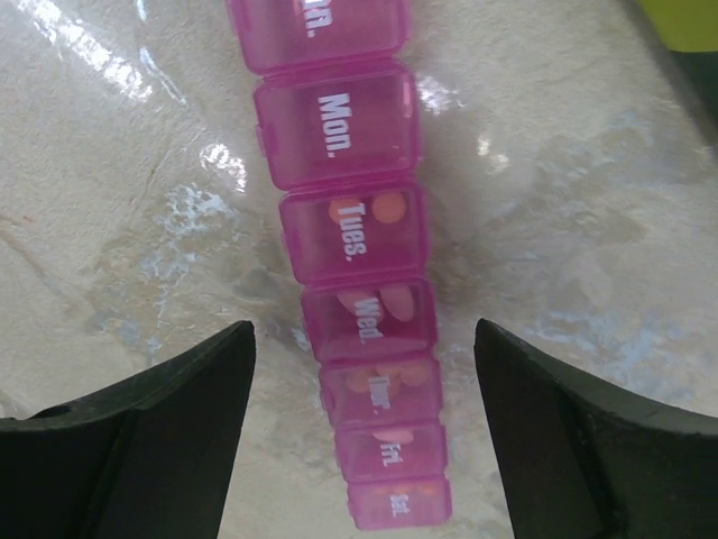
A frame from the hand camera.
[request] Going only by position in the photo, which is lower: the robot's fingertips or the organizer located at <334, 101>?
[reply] The robot's fingertips.
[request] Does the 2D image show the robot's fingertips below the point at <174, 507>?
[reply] No.
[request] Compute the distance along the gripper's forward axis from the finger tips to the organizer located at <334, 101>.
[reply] 0.7 inches.
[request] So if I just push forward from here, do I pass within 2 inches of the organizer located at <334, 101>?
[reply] No.
